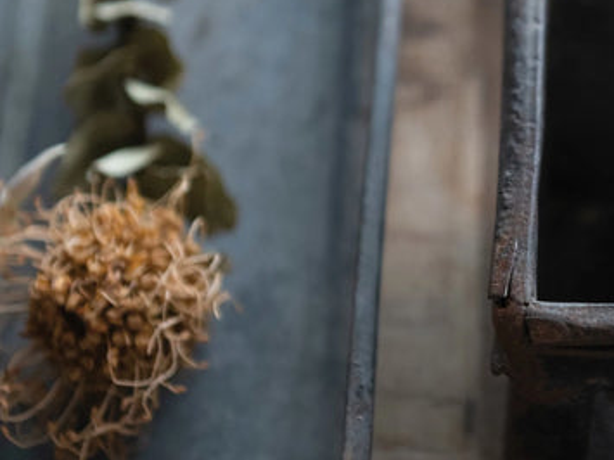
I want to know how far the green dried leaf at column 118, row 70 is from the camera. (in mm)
485

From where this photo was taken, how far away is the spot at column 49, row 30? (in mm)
515

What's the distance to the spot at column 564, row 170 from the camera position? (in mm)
486

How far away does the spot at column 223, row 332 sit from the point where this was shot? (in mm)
472

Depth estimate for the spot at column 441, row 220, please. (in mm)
496

